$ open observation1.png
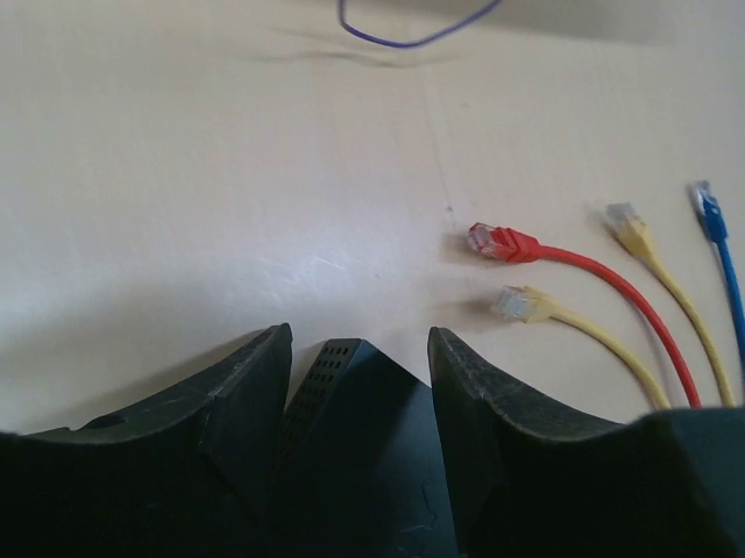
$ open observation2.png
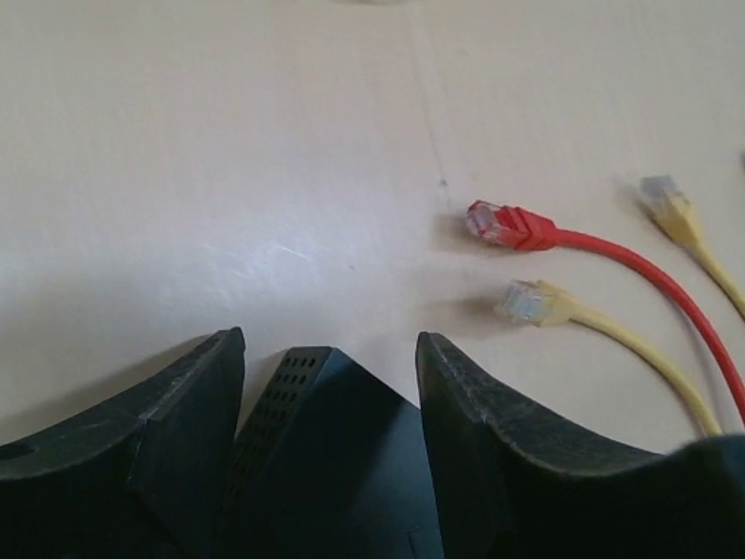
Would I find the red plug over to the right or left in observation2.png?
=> right
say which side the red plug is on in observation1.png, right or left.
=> right
